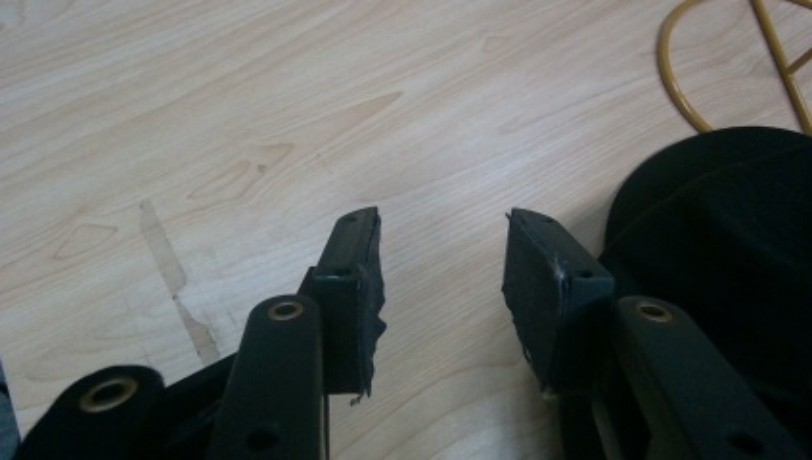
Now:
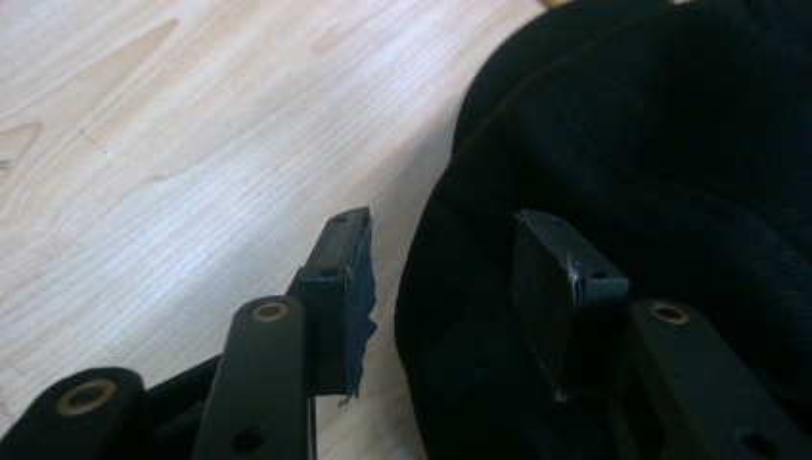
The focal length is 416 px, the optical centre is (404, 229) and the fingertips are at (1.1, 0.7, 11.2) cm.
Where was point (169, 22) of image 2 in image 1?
[396, 92]
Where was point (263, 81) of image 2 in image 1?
[457, 146]
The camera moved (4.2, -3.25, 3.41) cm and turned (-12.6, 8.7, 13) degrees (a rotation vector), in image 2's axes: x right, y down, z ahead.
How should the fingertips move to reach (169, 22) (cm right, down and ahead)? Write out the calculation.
In image 1: (396, 92)
Lens distortion: small
Corrected for the turn = (396, 92) rotated by (12.6, -8.7, -13) degrees = (282, -9)
Shift in x = 282 - 169 = 113 px
Pixels from centre = 282 - 404 = -122 px
Depth = (focal length * move right - pixels from centre * move ahead) / shift = (416 * 4.2 - (-122) * 3.41) / 113 = (1747.2 - (-416.02)) / 113 = 2163.22 / 113 = 19.1 cm
Right of the camera ~ -10.9 cm
Down from the camera ~ -9.6 cm
From the fingertips = (right, down, depth) - fingertips = (-10.9, -9.6, 19.1) - (1.1, 0.7, 11.2) = (-12.0, -10.3, 7.9) cm
Would the fingertips close on that exact spot? no
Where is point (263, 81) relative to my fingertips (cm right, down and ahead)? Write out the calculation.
In image 1: (457, 146)
Lens distortion: small
Corrected for the turn = (457, 146) rotated by (12.6, -8.7, -13) degrees = (363, 43)
Shift in x = 363 - 263 = 100 px
Pixels from centre = 363 - 404 = -41 px
Depth = (focal length * move right - pixels from centre * move ahead) / shift = (416 * 4.2 - (-41) * 3.41) / 100 = (1747.2 - (-139.81)) / 100 = 1887.01 / 100 = 18.9 cm
Right of the camera = (x - centre x) * depth / focal length = (263 - 404) * 18.9 / 416 = -6.4 cm
Down from the camera = (y - centre y) * depth / focal length = (81 - 229) * 18.9 / 416 = -6.7 cm
From the fingertips = (right, down, depth) - fingertips = (-6.4, -6.7, 18.9) - (1.1, 0.7, 11.2) = (-7.5, -7.4, 7.7) cm
Would the fingertips close on that exact spot? no
